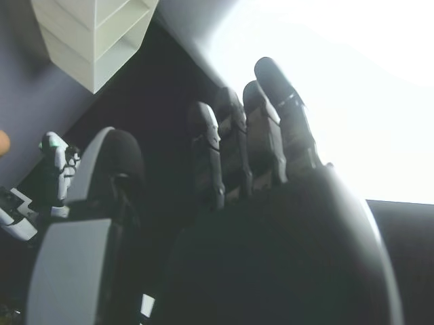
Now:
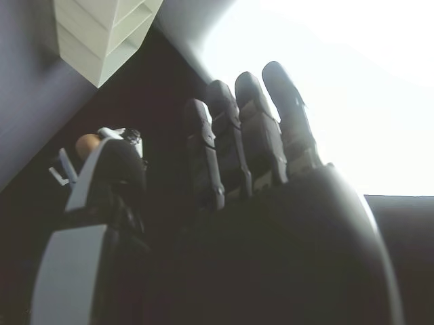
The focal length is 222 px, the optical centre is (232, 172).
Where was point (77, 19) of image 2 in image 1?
[58, 19]
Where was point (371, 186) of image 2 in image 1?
[393, 195]
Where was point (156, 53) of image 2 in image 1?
[162, 52]
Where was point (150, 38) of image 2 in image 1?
[156, 37]
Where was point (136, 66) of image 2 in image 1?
[141, 66]
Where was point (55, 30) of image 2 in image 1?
[40, 32]
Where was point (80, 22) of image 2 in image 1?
[62, 23]
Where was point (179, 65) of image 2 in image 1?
[185, 64]
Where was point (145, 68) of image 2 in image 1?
[150, 68]
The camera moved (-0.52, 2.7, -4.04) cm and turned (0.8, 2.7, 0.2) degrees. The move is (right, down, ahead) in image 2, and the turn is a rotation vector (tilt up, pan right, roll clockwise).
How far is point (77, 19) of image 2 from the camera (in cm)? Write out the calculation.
Same point in image 1: (58, 19)
Lens distortion: too large to triangulate
Depth ≈ 24.6 cm
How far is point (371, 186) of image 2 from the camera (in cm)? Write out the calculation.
Same point in image 1: (393, 195)
Lens distortion: small
With the camera's turn undone = (393, 195) rotated by (-0.8, -2.7, -0.2) degrees = (378, 197)
Disparity in y = 197 - 186 = 11 px
Pixels from centre = 197 - 172 = 25 px
Depth = (focal length × move down - pixels from centre × move ahead) / disparity = (222 × 2.7 - 25 × (-4.04)) / 11 = (599.4 - (-101)) / 11 = 700.4 / 11 = 63.7 cm
